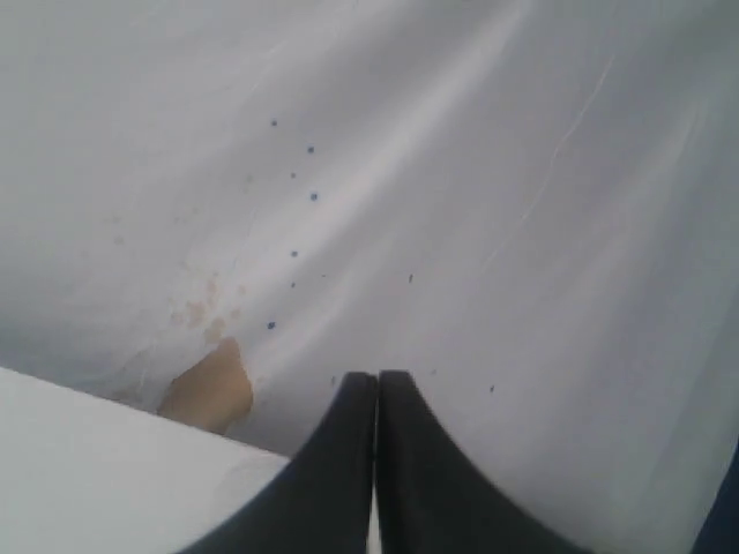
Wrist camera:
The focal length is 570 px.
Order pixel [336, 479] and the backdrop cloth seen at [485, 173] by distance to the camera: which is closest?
pixel [336, 479]

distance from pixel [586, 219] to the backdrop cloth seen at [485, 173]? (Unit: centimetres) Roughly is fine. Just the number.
17

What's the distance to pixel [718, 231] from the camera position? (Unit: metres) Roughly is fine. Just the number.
0.88

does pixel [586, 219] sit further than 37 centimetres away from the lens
Yep.

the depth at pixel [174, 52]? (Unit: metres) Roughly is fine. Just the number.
0.73

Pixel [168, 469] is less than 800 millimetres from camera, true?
Yep.

